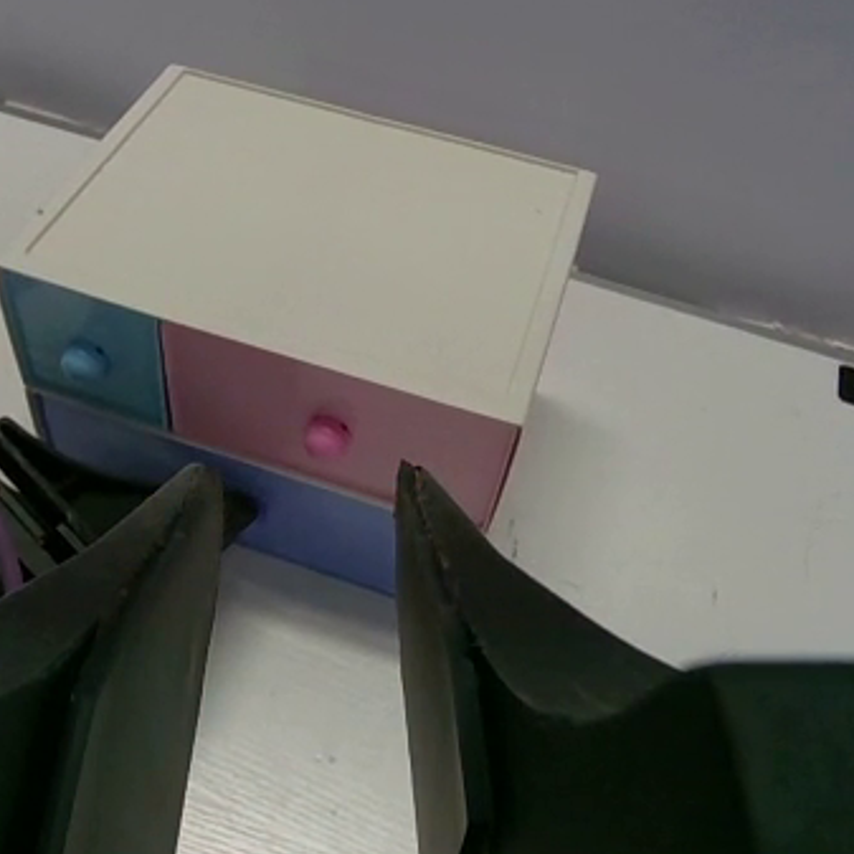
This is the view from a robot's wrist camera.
(1) How far does the hand need to go straight ahead to be even with the light blue drawer @ (x=89, y=350) in metres?
Solution: 0.199 m
(2) distance left right from fingers to the light blue drawer @ (x=89, y=350) in metres?
Solution: left: 0.107 m
(3) What is the separation between the fingertips and the pink drawer @ (x=242, y=401) in metres?
Solution: 0.279 m
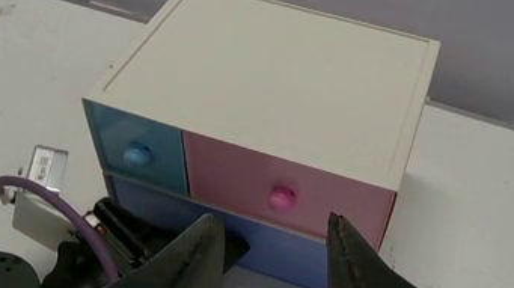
(4) How far does the hand need to go straight ahead to be even with the pink drawer @ (x=253, y=184) in metres?
Solution: 0.174 m
(5) distance left right from fingers to the pink drawer @ (x=253, y=184) in metres?
Solution: left: 0.027 m
(6) What is the separation between the fingertips and the light blue drawer @ (x=139, y=148) in metres?
Solution: 0.304 m
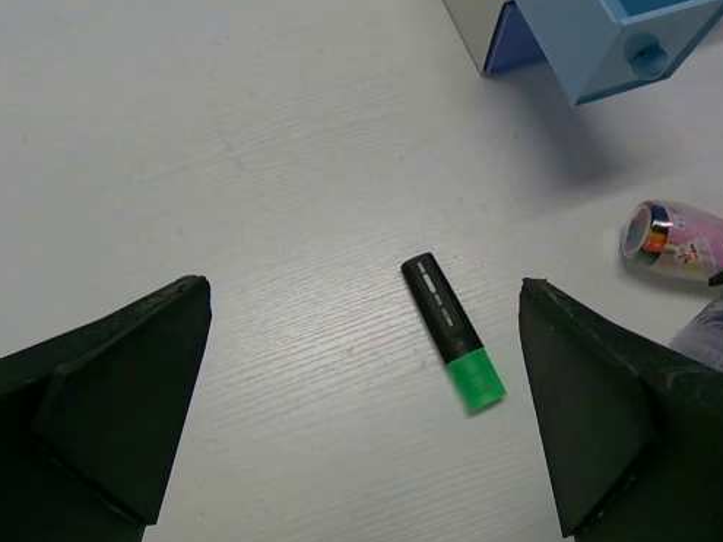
(7) How far does the hand need to go straight ahead to be even with the green-capped marker @ (x=469, y=365) in metres?
Solution: 0.078 m
(8) distance left right from fingers to the green-capped marker @ (x=469, y=365) in metres?
Solution: right: 0.060 m
